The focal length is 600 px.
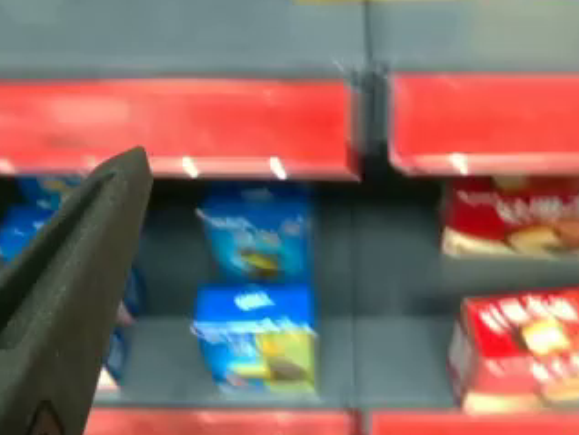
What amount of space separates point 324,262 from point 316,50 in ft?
1.27

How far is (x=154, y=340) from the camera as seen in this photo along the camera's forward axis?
0.58 m

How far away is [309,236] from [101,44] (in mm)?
305

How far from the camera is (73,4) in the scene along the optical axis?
0.28m

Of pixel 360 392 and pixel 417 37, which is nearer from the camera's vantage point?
pixel 417 37

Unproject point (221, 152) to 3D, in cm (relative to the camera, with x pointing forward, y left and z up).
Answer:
(26.3, 2.9, 2.8)

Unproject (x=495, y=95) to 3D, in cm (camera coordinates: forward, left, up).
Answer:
(24.8, -8.9, 5.2)

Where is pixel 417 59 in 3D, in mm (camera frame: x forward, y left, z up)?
(251, -55, 68)

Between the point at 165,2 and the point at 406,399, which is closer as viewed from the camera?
the point at 165,2

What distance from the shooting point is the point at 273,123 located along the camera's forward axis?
10.06 inches

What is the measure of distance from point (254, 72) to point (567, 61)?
0.14 meters

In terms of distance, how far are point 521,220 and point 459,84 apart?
35.8 cm

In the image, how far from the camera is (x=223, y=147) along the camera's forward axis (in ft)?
0.86

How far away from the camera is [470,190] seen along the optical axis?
1.793 ft

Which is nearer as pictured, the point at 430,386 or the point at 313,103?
the point at 313,103

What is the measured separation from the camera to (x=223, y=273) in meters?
0.58

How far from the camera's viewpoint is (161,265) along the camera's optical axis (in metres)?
0.62

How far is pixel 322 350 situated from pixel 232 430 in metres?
0.11

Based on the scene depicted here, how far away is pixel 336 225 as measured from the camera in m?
0.64

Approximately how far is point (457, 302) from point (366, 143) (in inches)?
14.16

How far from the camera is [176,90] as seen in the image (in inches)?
9.94
